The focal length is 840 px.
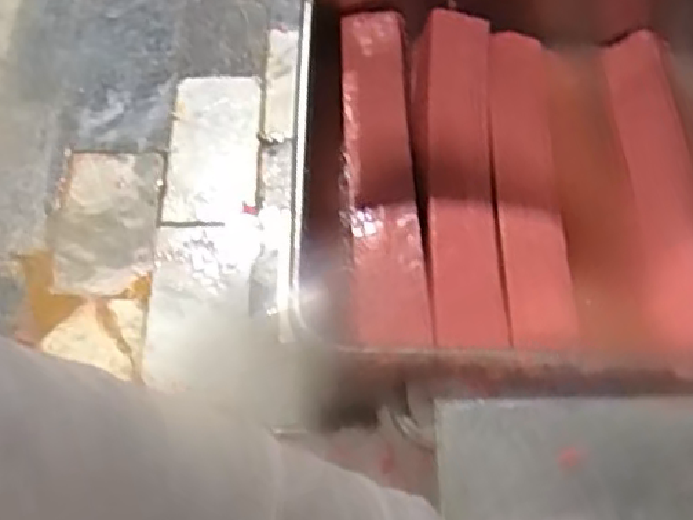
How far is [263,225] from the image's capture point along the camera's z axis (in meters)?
1.792

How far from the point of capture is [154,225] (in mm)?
1754

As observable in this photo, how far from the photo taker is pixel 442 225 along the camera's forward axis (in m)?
1.102

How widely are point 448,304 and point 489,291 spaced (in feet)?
0.189

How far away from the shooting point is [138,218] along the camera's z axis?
1775mm

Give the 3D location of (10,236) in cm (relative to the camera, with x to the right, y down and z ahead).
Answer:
(-70.5, -4.9, 178.4)

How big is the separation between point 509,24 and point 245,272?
720mm

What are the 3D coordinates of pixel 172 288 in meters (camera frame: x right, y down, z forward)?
(-0.348, 0.058, 1.694)

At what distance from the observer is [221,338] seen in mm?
1670

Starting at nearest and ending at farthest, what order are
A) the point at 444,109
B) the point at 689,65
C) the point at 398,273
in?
the point at 398,273 → the point at 444,109 → the point at 689,65

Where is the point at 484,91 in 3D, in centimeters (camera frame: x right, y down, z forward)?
(20.1, -24.5, 122.5)

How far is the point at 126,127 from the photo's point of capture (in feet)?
6.251

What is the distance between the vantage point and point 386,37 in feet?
4.306

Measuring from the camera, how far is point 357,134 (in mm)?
1192

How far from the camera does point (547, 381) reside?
85.9cm

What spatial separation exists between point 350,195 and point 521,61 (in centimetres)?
32.9

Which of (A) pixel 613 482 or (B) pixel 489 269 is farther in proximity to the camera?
(B) pixel 489 269

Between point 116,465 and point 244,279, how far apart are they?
54.94 inches

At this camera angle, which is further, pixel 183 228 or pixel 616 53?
pixel 183 228

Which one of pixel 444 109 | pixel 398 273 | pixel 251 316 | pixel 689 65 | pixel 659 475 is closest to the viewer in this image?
pixel 659 475

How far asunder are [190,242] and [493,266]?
835mm

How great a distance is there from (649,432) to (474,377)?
7.60 inches

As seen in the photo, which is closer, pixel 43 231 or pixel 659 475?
pixel 659 475
